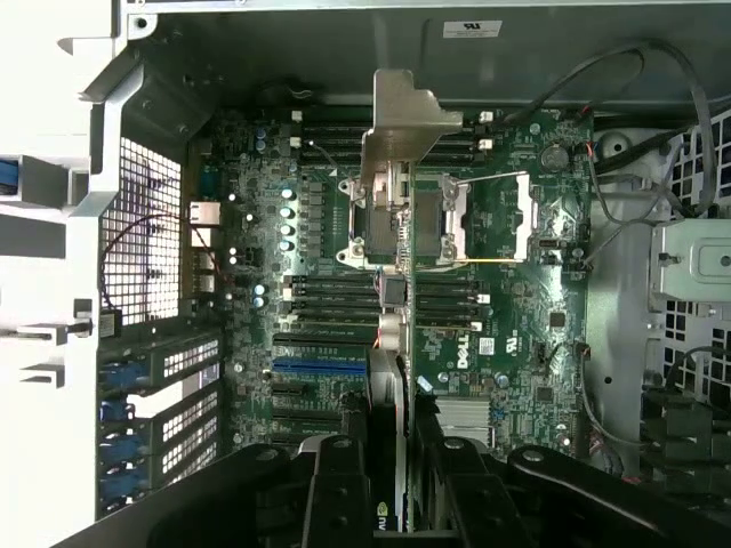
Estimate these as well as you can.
camera-to-gpu @ (394, 148) distance - 13 centimetres
point (420, 314) depth (from camera) - 35 centimetres
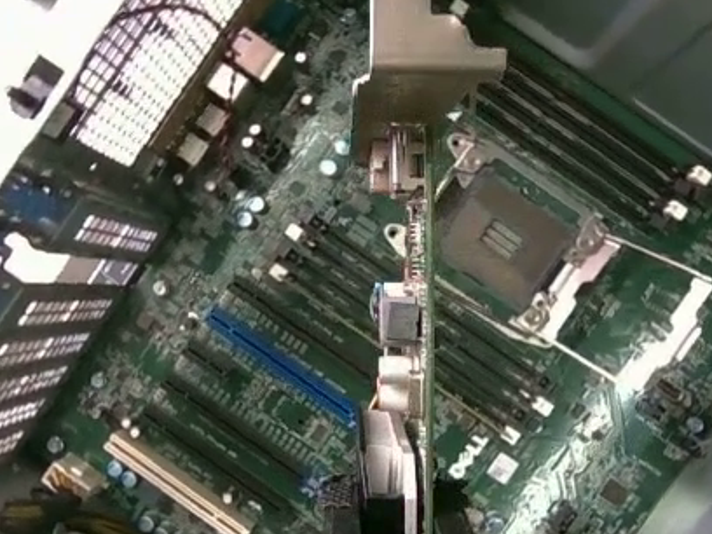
camera-to-bracket @ (417, 49) distance - 12 centimetres
the gpu @ (403, 400) depth (from camera) - 15 centimetres
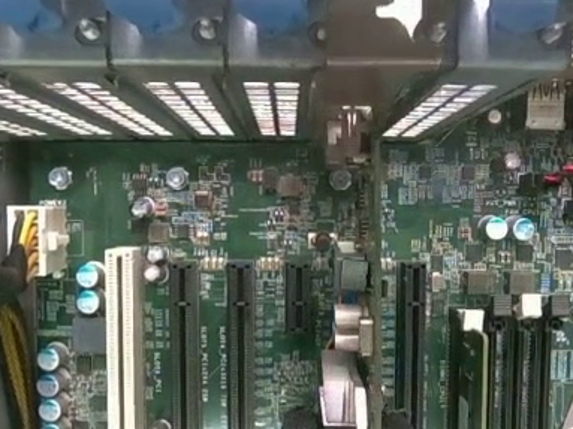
camera-to-point (195, 353) distance - 21 centimetres
point (349, 8) depth (from camera) - 10 centimetres
